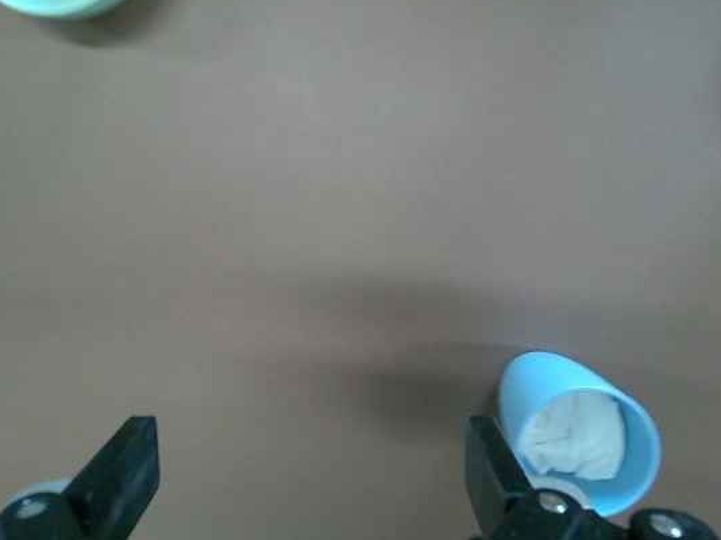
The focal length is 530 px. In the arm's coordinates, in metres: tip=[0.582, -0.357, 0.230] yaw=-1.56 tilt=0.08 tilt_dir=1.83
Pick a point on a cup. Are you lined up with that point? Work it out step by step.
Cup: at (542, 388)
Spot straight below the gripper: (358, 277)
Offset right in the image ≈ 0.120 m
Offset up in the image ≈ -0.058 m
Image right, in the arm's axes = (cos(yaw), sin(yaw)) = (cos(-1.56), sin(-1.56)) = (0.011, -1.000)
Image up, in the arm's axes = (-sin(yaw), cos(yaw)) = (1.000, 0.011)
Move = offset right · image right + offset up · image up = 0.120 · (0.011, -1.000) + (-0.058) · (1.000, 0.011) = (-0.057, -0.121) m
Target = tip + move = (0.582, -0.357) + (-0.057, -0.121) = (0.525, -0.478) m
Distance to move = √((-0.057)² + (-0.121)²) = 0.134 m
Lined up (within 0.02 m)? 0.134 ≥ 0.02, so no
